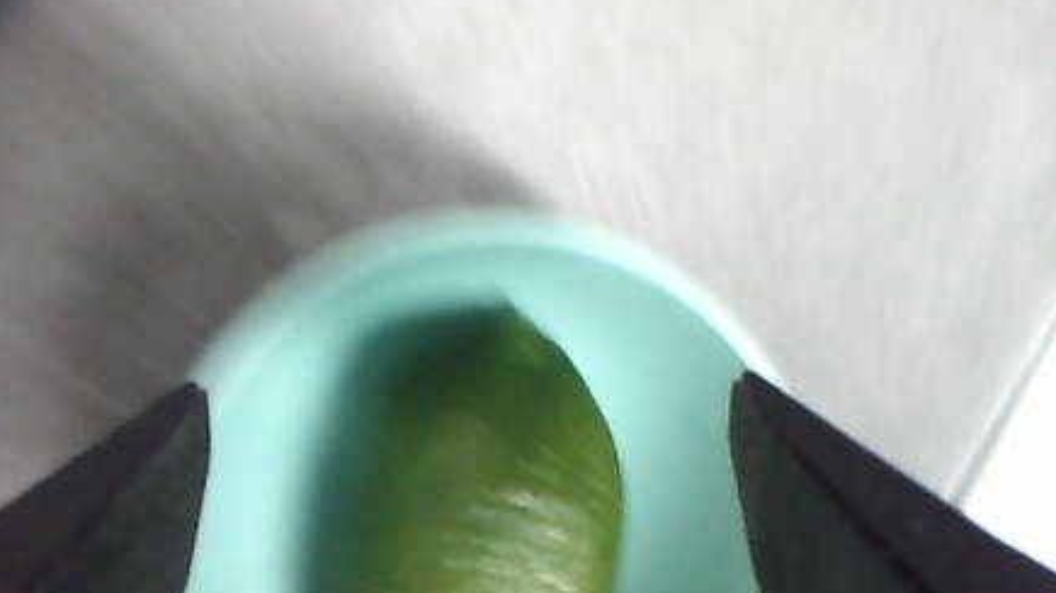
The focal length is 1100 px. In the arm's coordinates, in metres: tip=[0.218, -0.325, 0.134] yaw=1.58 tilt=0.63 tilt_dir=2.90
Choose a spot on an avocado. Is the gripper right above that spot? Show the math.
Avocado: pixel (481, 555)
Where the gripper would land: (400, 415)
Offset right in the picture ≈ 0.013 m
Offset up in the picture ≈ -0.023 m
Picture right, in the arm's axes = (cos(yaw), sin(yaw)) = (cos(1.58), sin(1.58)) = (-0.009, 1.000)
Picture up, in the arm's axes = (-sin(yaw), cos(yaw)) = (-1.000, -0.009)
Move = offset right · picture right + offset up · picture up = 0.013 · (-0.009, 1.000) + (-0.023) · (-1.000, -0.009) = (0.023, 0.013) m
Goal = tip + move = (0.218, -0.325) + (0.023, 0.013) = (0.241, -0.312) m
Distance to move = √(0.023² + 0.013²) = 0.026 m
Lined up (within 0.02 m)? 0.026 ≥ 0.02, so no
